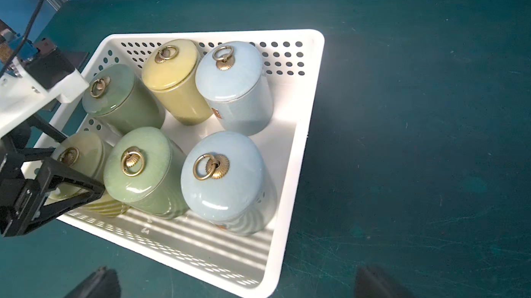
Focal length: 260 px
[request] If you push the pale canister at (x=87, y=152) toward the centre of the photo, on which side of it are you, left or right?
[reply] left
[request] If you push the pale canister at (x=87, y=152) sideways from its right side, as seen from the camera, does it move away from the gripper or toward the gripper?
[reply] away from the gripper
